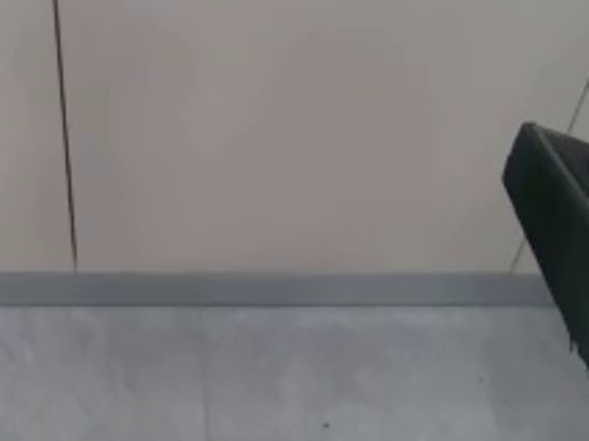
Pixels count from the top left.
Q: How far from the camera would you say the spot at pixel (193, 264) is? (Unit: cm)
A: approx. 84.2 cm
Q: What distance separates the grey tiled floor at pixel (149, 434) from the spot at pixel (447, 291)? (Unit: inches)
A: approx. 13.9 in
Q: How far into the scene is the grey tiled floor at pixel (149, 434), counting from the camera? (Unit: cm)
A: approx. 84.3 cm
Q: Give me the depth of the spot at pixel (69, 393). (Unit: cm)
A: approx. 85.6 cm
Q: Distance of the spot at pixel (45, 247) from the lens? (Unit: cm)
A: approx. 79.6 cm
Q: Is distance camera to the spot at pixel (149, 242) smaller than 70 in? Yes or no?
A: yes
